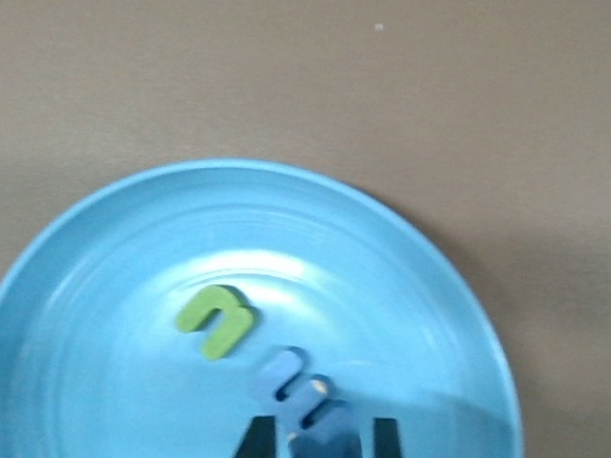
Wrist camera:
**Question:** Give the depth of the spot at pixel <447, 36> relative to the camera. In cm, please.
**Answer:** ~19.6cm

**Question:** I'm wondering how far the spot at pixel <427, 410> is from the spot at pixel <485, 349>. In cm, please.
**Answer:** ~3.6cm

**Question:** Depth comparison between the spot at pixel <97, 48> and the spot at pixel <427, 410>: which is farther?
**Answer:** the spot at pixel <97, 48>

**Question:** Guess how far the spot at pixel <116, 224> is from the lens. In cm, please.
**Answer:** ~19.9cm

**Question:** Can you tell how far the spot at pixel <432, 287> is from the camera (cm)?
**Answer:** ~17.7cm

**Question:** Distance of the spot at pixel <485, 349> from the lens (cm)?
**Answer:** ~16.7cm

